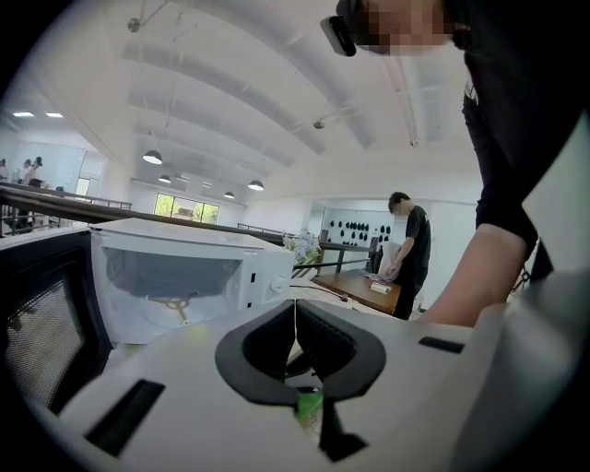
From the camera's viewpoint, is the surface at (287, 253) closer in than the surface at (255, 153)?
Yes.
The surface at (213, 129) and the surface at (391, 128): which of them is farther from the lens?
surface at (213, 129)
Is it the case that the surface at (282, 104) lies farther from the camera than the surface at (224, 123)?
No.
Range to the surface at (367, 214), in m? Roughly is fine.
4.3
